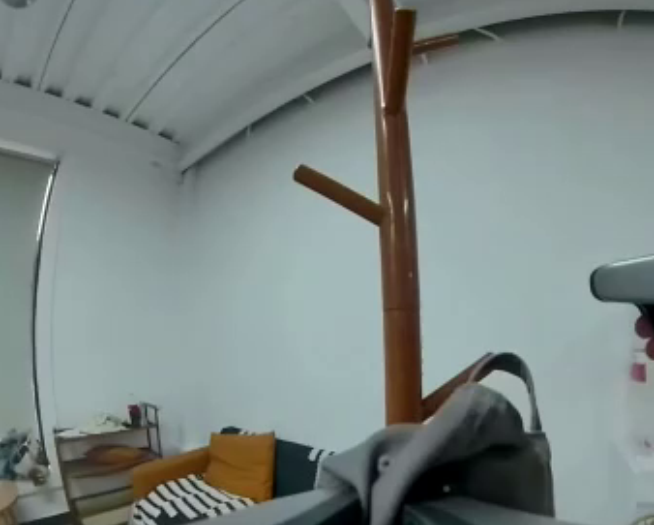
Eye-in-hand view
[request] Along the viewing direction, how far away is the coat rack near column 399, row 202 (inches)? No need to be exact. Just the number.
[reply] 10
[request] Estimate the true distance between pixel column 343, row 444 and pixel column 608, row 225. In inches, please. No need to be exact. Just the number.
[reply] 57
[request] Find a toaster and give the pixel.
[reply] no toaster in this image
